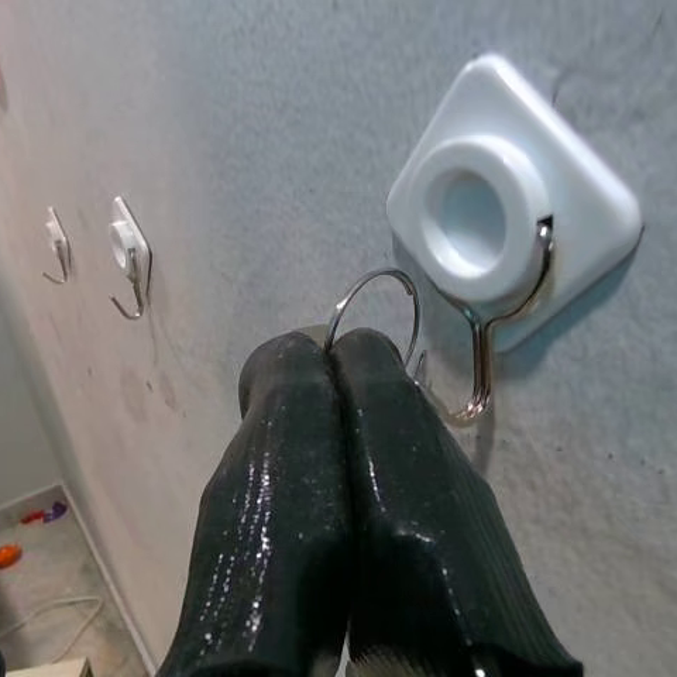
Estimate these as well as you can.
What would you say the width of the white square adhesive wall hook at pixel [514, 212] is in mm?
Answer:
41
Need depth of the white square adhesive wall hook at pixel [514, 212] from the camera. Measure in mm.
Answer:
91
